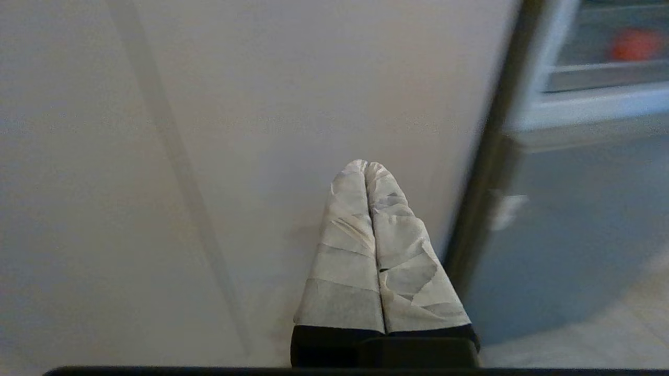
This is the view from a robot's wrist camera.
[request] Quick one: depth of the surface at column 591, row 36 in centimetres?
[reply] About 44.5 cm.
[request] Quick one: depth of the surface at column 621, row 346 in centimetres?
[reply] About 100.9 cm.
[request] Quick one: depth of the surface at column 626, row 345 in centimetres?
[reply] About 101.0 cm.
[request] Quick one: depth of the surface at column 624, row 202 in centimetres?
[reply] About 61.9 cm.
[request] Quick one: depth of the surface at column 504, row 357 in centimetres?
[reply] About 100.8 cm.
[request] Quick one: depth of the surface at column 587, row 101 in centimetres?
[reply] About 50.1 cm.
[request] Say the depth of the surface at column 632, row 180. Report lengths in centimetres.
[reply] About 57.8 cm.
